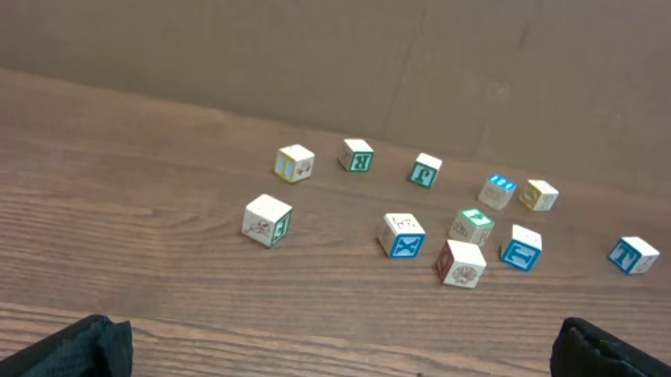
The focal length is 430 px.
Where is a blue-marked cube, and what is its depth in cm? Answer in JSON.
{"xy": [524, 248], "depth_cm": 42.3}
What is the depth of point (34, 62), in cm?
58.3
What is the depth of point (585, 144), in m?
0.660
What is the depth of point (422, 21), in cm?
56.0
